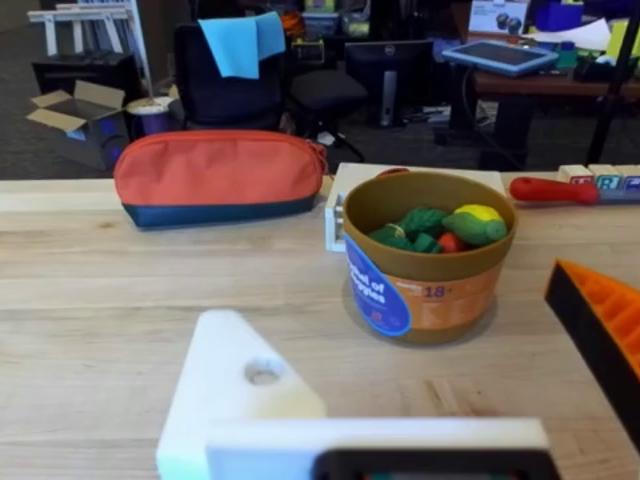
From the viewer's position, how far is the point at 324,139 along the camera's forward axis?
3.137 m

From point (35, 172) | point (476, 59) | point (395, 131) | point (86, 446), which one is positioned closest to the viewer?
point (86, 446)

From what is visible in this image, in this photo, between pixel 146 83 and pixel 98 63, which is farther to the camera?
pixel 146 83

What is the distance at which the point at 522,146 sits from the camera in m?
1.629

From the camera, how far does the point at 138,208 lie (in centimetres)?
55.5

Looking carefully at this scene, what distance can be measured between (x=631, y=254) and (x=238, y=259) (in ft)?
1.359

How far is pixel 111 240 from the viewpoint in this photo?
1.805 ft

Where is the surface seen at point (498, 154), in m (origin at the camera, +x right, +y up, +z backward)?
(0.594, 0.287, -1.616)

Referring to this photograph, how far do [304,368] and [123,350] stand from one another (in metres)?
0.153

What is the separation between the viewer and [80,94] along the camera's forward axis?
305.4 cm

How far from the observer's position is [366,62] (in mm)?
3202

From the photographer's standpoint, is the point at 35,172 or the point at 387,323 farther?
the point at 35,172

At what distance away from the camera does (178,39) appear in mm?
1799

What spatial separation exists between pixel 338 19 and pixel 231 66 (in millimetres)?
2206

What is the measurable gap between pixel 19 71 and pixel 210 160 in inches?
223.09

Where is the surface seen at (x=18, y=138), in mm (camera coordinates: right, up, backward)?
(-2152, 727, -3492)

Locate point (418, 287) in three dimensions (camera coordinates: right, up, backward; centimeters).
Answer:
(7.2, -3.5, -35.4)

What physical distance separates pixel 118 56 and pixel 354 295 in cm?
336.3

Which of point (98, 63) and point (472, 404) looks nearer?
point (472, 404)

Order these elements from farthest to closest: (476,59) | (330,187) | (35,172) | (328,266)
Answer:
1. (35,172)
2. (476,59)
3. (330,187)
4. (328,266)

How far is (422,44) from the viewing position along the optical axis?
10.419ft

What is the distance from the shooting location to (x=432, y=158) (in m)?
3.004

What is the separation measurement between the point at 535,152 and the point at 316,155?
8.852ft
